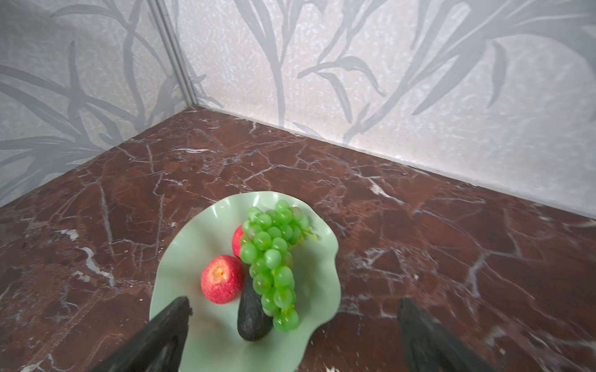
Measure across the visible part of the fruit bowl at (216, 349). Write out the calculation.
Physical size ≈ 21.6 cm
Edges: (155, 281), (339, 281)
Size in the image = 339 − 155 = 184 px
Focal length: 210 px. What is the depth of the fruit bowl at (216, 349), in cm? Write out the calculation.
Depth = focal length × physical size ÷ size in the image = 210 × 21.6 ÷ 184 = 24.7 cm
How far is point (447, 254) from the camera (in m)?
0.319
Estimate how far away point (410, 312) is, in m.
0.083
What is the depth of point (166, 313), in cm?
8.1
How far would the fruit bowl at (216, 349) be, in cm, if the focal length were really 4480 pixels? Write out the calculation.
Depth = focal length × physical size ÷ size in the image = 4480 × 21.6 ÷ 184 = 525.9 cm
